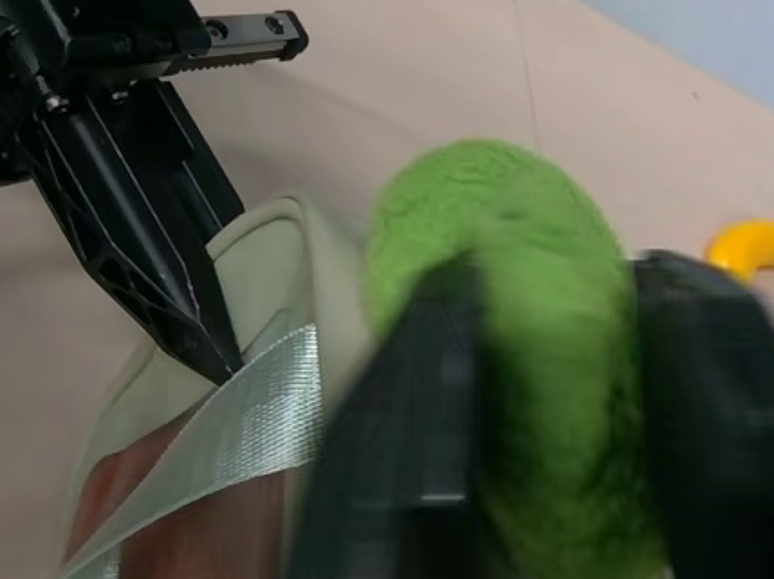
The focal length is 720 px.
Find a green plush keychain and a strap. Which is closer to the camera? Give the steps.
Green plush keychain: pixel (562, 486), depth ≈ 7.7 cm
Strap: pixel (257, 428), depth ≈ 12.3 cm
Comparison: 7.7 < 12.3
Closer: green plush keychain
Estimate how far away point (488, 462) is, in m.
0.077
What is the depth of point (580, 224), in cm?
9.3
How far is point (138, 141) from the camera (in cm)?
16.5
